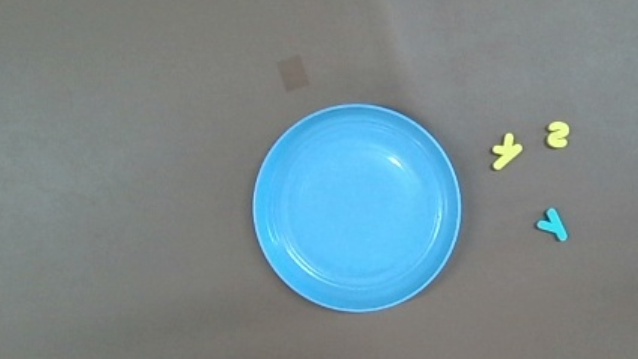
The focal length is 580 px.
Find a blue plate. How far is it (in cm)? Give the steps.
Position in the image: (358, 206)
Endpoints: (254, 208), (460, 208)
Size in pixels = 460 - 254 = 206 px
Physical size ~ 19.6 cm
Distance from the camera = focal length * physical size / size in pixels = 580 * 19.6 / 206 = 55.2 cm
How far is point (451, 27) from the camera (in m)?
0.56
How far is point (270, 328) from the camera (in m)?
0.59
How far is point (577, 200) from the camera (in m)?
0.58
